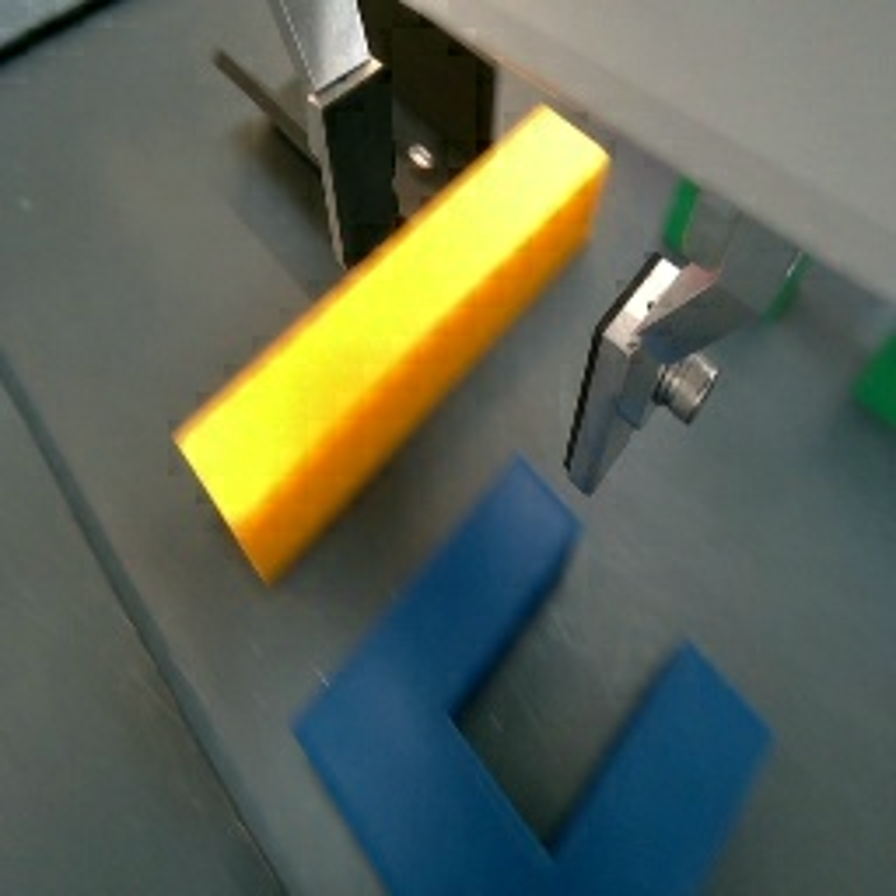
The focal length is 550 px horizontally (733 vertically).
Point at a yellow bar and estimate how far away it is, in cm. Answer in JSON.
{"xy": [295, 435], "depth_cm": 18.8}
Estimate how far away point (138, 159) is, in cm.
30.2
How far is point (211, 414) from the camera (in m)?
0.191
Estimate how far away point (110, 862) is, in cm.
14.6
